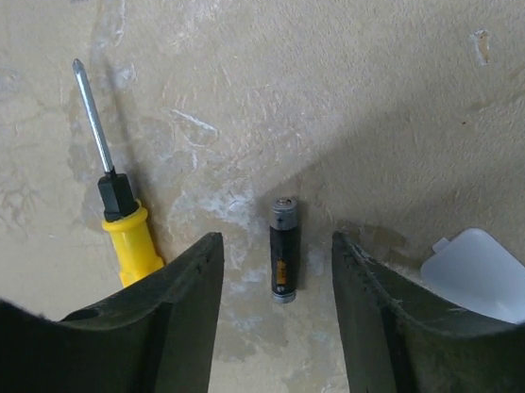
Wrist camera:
Q1. Estimate the distance between the camera and the yellow-handled screwdriver at (118, 201).
A1. 6.7 inches.

Q2. Estimate the distance between the camera and the battery at (284, 249).
A2. 6.1 inches.

Q3. Estimate the distance between the camera and the white cover at (488, 275).
A3. 5.2 inches.

Q4. Hey, how wide's the battery at (284, 249)?
A4. 0.5 inches.

Q5. For the log: distance between the white cover at (488, 275) and the yellow-handled screwdriver at (118, 201)?
A5. 5.6 inches.

